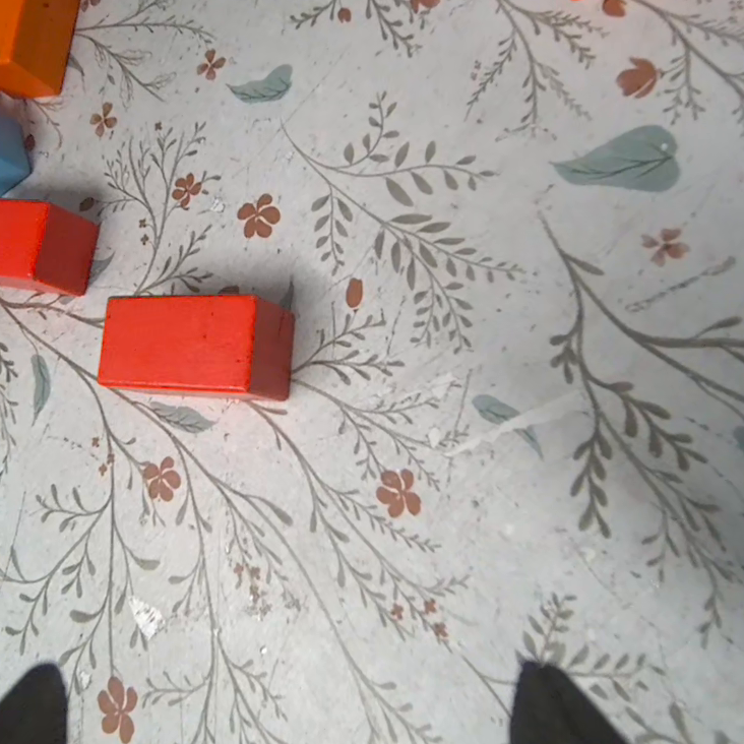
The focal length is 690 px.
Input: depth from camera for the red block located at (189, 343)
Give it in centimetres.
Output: I'd estimate 21.9 cm.
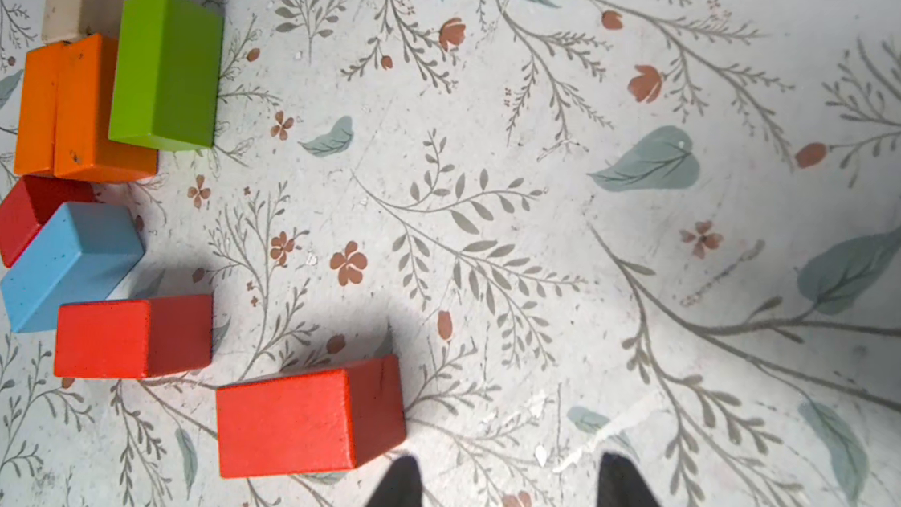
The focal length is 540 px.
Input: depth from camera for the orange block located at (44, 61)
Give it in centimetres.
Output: I'd estimate 26.2 cm.
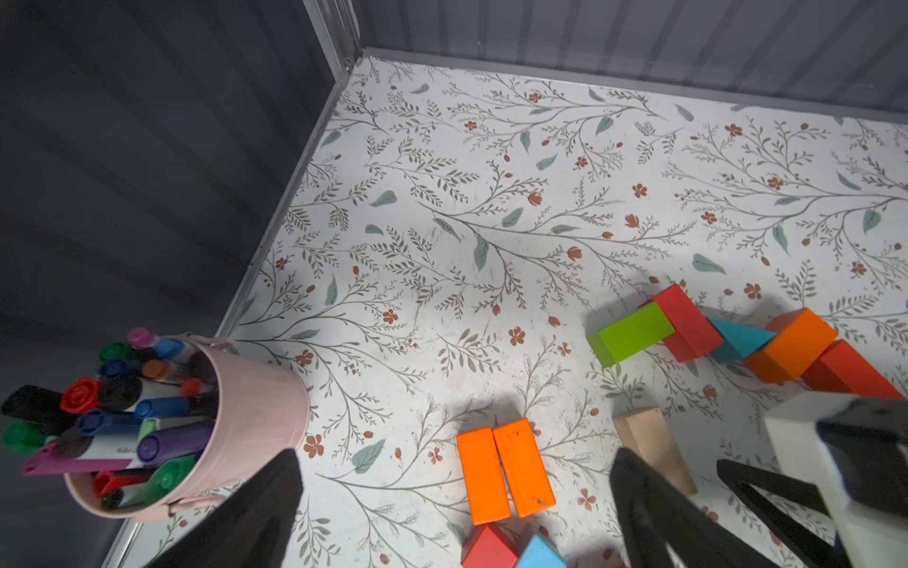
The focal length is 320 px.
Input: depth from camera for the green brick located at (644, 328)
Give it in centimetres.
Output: I'd estimate 27.5 cm.
